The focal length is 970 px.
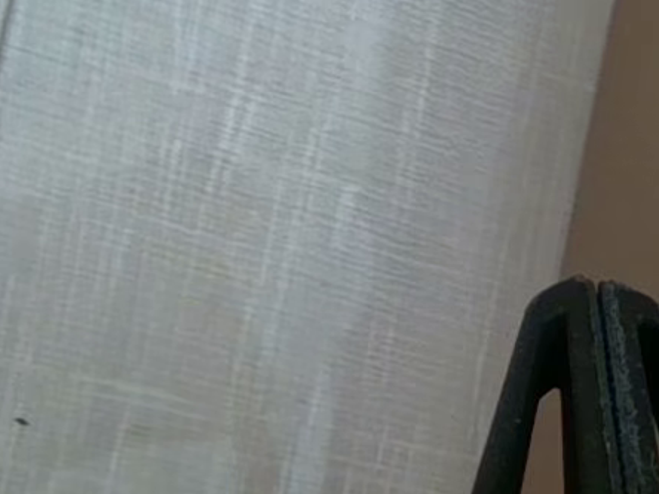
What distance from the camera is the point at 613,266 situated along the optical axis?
21.4 cm

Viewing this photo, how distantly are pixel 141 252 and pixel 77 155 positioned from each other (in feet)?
0.082

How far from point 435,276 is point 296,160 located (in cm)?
4.3

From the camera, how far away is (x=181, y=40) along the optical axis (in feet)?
0.758

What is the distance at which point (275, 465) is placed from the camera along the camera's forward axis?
236 mm

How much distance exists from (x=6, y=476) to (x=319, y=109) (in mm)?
110

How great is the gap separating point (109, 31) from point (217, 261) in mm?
55

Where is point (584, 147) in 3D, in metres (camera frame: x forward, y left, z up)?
(0.242, -0.065, 0.026)

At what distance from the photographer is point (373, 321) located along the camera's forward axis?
9.36 inches

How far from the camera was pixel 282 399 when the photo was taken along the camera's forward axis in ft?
0.775

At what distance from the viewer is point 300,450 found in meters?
0.237

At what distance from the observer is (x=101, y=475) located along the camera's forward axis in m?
0.232

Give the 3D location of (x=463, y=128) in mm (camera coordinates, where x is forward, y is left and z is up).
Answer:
(239, -34, 29)

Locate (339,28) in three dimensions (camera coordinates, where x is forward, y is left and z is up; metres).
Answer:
(0.234, -0.004, 0.050)

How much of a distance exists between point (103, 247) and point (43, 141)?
26mm

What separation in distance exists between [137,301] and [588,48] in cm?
12.6

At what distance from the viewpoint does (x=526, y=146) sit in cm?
24.0

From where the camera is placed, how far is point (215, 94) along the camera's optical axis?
9.14 inches
